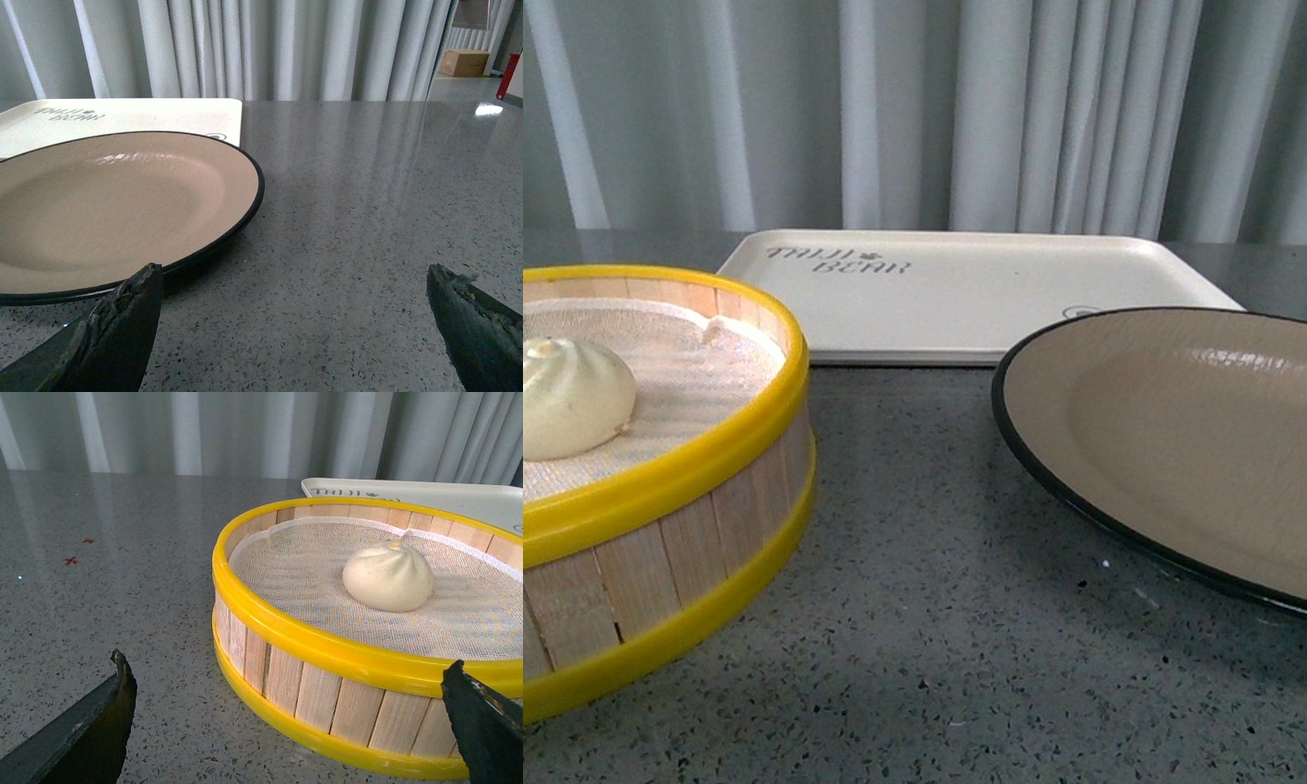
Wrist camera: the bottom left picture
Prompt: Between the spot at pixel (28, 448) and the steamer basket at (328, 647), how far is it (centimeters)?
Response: 67.2

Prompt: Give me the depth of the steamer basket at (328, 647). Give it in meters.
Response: 0.153

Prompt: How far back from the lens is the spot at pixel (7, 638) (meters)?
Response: 0.242

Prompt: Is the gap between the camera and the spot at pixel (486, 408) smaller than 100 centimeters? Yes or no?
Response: yes

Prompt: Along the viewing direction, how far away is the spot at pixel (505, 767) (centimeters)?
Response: 7.8

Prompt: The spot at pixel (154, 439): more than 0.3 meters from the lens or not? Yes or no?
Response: yes

